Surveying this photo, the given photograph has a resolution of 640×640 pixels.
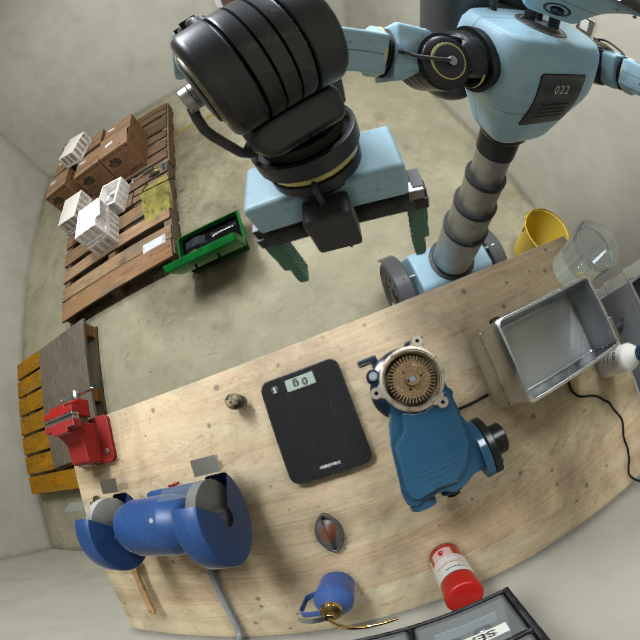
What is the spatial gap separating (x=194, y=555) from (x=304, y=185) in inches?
20.55

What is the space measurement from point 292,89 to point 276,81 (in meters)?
0.01

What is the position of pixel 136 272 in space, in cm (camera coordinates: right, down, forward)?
(-116.5, -30.1, 177.6)

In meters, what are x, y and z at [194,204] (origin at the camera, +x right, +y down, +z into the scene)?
(-0.889, -0.818, 2.035)

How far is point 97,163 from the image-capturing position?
1.86 m

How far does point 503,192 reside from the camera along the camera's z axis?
65.99 inches

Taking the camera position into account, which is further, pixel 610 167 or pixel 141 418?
pixel 610 167

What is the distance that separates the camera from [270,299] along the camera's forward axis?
1.71 m

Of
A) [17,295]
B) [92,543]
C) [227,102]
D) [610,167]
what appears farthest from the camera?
[17,295]

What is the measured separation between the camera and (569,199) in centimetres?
126.9

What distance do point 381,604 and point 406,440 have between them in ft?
1.46

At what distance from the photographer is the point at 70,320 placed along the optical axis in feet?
6.12

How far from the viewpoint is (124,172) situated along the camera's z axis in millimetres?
2066

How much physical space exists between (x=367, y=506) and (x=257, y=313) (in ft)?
4.25

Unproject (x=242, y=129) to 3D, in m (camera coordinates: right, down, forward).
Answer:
(-0.037, -0.091, 0.130)

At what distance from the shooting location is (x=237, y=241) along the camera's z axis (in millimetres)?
1500

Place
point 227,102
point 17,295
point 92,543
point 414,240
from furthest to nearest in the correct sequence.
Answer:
1. point 17,295
2. point 92,543
3. point 414,240
4. point 227,102

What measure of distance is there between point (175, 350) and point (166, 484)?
122.1 cm

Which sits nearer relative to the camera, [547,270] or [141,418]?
[547,270]

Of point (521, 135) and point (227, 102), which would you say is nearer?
point (227, 102)

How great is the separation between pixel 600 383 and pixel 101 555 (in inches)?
43.95

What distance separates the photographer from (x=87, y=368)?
1621 millimetres

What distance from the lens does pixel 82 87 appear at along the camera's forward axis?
2.08 m
